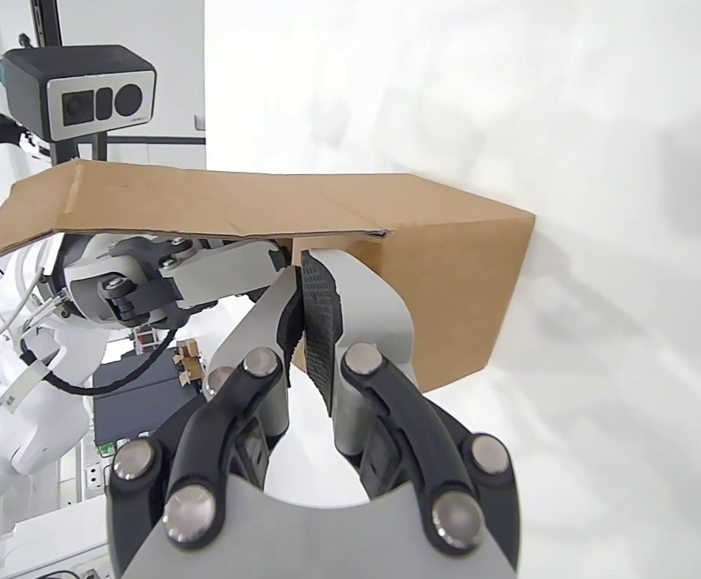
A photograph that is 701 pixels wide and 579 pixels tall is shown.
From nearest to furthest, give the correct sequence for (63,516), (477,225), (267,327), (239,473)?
(239,473)
(267,327)
(477,225)
(63,516)

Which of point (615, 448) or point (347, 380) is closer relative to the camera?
point (347, 380)

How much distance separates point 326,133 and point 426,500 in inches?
10.38

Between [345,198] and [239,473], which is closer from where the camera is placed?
[239,473]

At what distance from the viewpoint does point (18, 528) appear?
16.126 feet

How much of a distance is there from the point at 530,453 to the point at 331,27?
0.290 meters

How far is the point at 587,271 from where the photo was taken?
0.135m

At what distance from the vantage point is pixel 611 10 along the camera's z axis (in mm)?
109

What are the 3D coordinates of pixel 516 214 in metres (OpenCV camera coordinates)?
(0.067, -0.030, 0.145)

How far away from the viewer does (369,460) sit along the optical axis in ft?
0.275

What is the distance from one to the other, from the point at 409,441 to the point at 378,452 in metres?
0.014

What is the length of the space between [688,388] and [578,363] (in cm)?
3.6

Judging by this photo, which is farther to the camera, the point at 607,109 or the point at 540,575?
the point at 540,575

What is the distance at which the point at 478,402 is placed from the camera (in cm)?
19.2

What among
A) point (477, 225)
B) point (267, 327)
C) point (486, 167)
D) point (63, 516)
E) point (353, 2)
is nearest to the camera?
point (267, 327)

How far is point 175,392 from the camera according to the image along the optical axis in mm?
4712

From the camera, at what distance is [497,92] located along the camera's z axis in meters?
0.150

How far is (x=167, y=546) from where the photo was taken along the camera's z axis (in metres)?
0.052

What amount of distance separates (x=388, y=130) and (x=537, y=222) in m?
0.110

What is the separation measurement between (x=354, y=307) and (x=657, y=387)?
11.4 cm

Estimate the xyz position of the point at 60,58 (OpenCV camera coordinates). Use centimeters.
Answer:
(-13.7, -10.8, 14.7)

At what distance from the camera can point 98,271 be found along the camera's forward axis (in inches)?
6.39

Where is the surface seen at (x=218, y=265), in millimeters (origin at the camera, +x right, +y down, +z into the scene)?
(-58, -10, 150)
